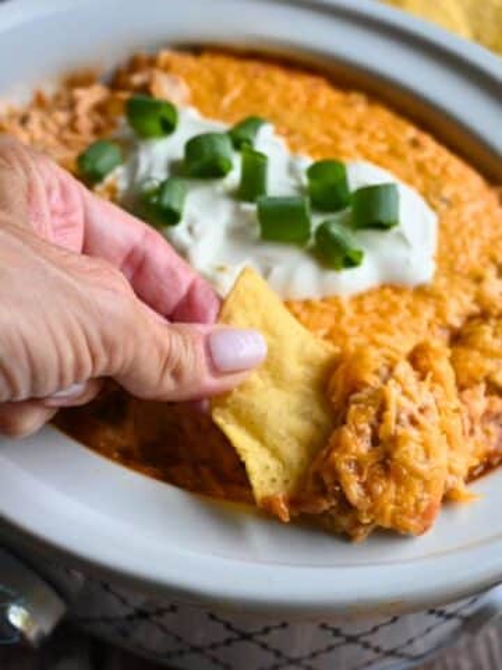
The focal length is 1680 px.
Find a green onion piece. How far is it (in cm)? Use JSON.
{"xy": [285, 219], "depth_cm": 46.0}
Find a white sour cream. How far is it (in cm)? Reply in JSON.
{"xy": [239, 228], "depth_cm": 46.9}
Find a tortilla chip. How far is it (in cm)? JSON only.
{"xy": [276, 395], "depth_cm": 41.9}
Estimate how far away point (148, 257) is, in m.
0.447
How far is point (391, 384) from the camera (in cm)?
40.6
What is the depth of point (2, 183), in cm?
41.6
